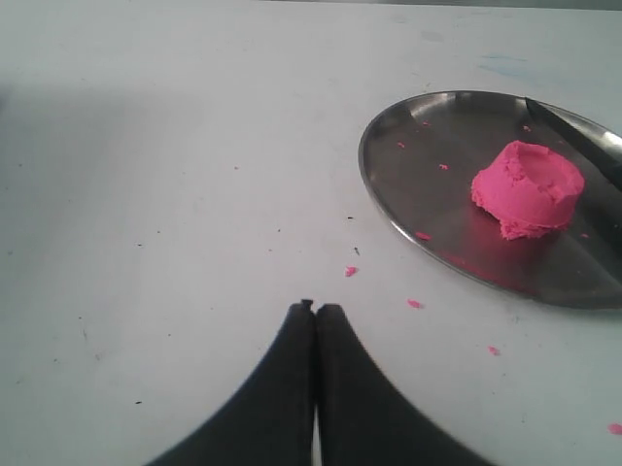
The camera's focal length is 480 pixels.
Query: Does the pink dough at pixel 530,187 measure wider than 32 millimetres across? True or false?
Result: true
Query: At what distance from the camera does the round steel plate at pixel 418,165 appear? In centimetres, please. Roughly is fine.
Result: about 40 centimetres
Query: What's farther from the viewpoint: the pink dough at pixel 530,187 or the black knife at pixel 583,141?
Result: the black knife
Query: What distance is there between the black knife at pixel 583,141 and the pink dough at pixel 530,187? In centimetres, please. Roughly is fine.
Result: about 16 centimetres
